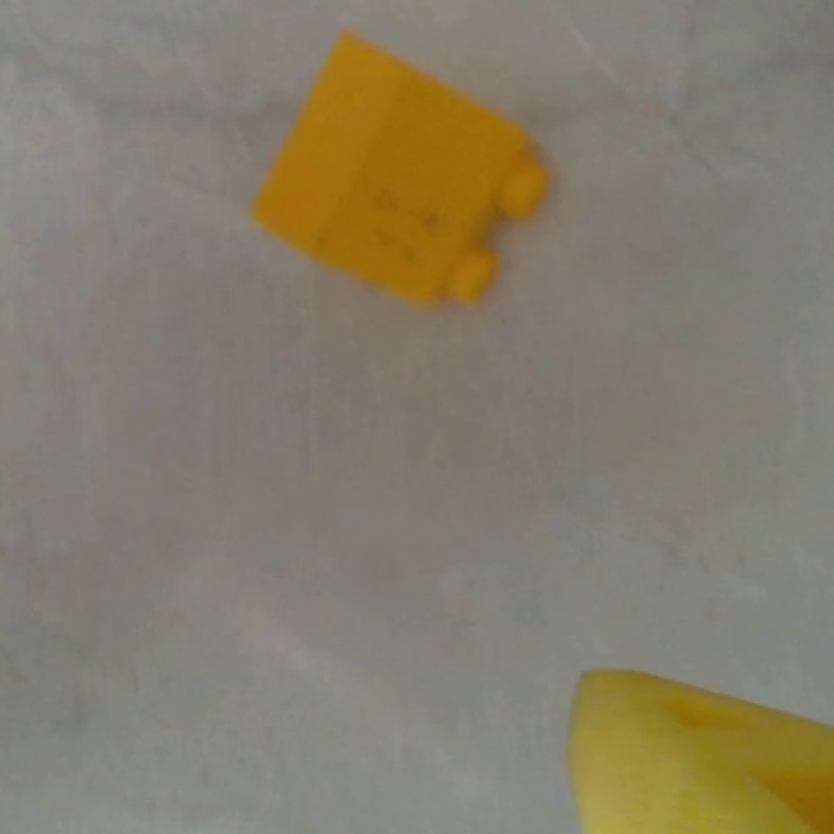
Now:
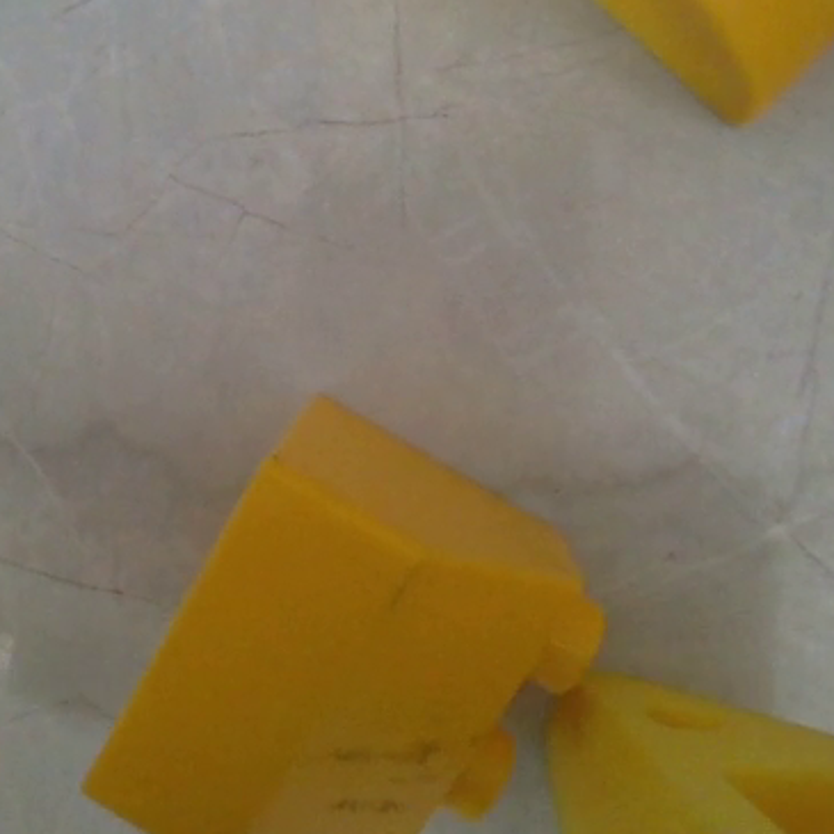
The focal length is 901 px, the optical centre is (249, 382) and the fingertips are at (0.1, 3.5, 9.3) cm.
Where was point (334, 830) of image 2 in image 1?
[380, 258]
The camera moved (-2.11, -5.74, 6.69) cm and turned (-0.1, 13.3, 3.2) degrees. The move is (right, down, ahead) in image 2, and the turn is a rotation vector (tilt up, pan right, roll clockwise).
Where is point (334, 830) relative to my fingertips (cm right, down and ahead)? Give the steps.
In image 1: (380, 258)
Lens distortion: small
Without the rotation = (380, 258) rotated by (0.1, -13.3, -3.2) degrees = (163, 256)
Parallax in y = 256 − 830 = -574 px
Pixels from centre = 256 − 382 = -126 px
Depth = (focal length × move down − pixels from centre × move ahead) / parallax = (901 × (-5.74) − (-126) × 6.69) / (-574) = (-5171.74 − (-842.94)) / (-574) = -4328.8 / (-574) = 7.5 cm
Right of the camera = (x − centre x) × depth / focal length = (334 − 249) × 7.5 / 901 = 0.7 cm
Down from the camera = (y − centre y) × depth / focal length = (830 − 382) × 7.5 / 901 = 3.7 cm
Offset = (right, down, depth) − fingertips = (0.7, 3.7, 7.5) − (0.1, 3.5, 9.3) = (0.6, 0.2, -1.8) cm
Would closing now pinch that exact spot? yes
